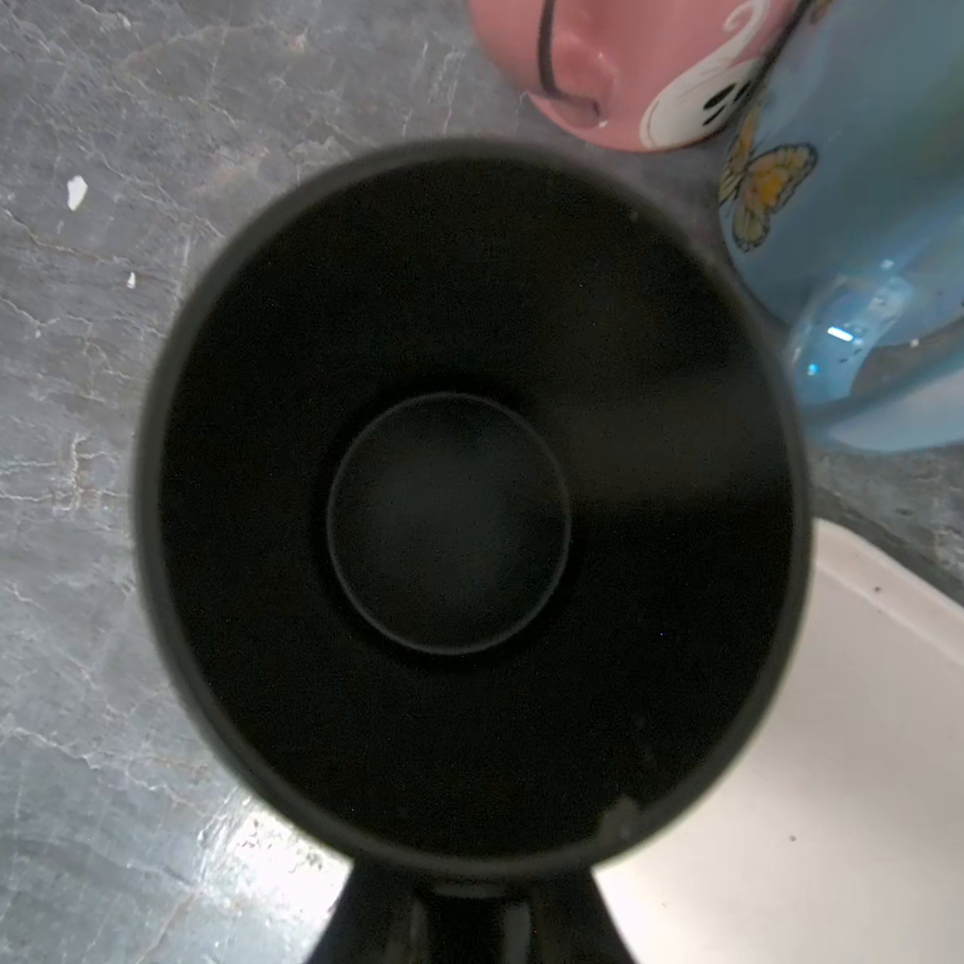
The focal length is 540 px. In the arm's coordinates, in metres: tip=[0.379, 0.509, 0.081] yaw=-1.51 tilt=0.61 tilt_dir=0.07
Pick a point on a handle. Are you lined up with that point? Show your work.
Handle: pixel (400, 921)
Going straight down, the gripper lands at: (469, 791)
Gap right in the image ~ -0.008 m
Gap up in the image ~ -0.002 m
Image right, in the arm's axes = (cos(yaw), sin(yaw)) = (cos(-1.51), sin(-1.51)) = (0.061, -0.998)
Image up, in the arm's axes = (-sin(yaw), cos(yaw)) = (0.998, 0.061)
Move = gap right * image right + gap up * image up = -0.008 * (0.061, -0.998) + (-0.002) * (0.998, 0.061) = (-0.002, 0.008) m
New position = tip + move = (0.379, 0.509) + (-0.002, 0.008) = (0.377, 0.517) m
Length of the move = sqrt((-0.002)**2 + 0.008**2) = 0.008 m
Lined up (within 0.02 m)? 0.008 < 0.02, so yes
